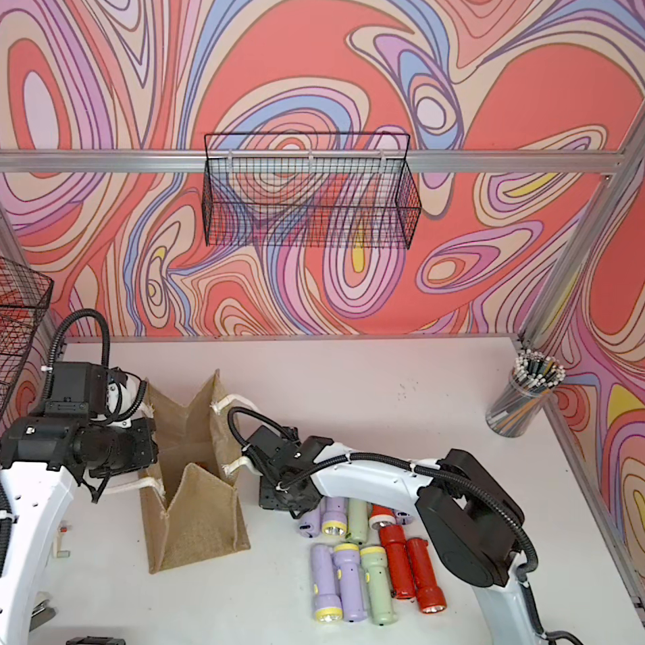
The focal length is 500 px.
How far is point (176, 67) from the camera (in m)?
0.81
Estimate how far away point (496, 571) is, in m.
0.53
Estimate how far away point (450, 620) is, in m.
0.82
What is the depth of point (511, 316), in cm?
123.3
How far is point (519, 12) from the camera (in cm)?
76.1
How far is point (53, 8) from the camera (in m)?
0.75
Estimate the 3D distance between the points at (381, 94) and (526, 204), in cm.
38.1
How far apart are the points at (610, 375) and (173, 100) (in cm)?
96.3
